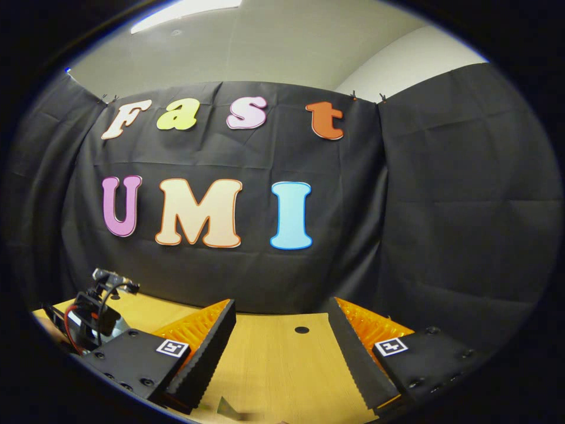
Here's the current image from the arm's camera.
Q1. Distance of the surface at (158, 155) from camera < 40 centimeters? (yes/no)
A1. no

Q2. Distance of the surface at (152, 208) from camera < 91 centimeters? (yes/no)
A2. yes

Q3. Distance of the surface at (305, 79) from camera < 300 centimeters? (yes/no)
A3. yes

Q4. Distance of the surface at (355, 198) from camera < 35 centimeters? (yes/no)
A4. no

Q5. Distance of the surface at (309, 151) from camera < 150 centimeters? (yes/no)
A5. yes

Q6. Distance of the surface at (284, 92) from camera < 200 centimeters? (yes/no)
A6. yes

